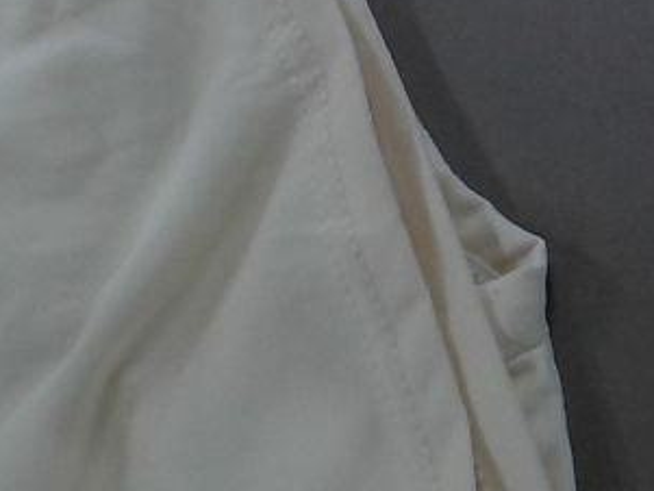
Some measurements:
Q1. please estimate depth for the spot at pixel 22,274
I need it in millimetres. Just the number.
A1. 255

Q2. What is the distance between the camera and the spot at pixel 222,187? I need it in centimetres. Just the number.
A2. 24.1

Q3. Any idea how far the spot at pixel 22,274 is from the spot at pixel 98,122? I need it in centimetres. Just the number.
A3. 4.3

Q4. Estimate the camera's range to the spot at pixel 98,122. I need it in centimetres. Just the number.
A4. 25.3

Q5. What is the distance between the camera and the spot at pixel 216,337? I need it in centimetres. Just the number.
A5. 23.8

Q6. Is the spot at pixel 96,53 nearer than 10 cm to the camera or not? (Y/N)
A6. N

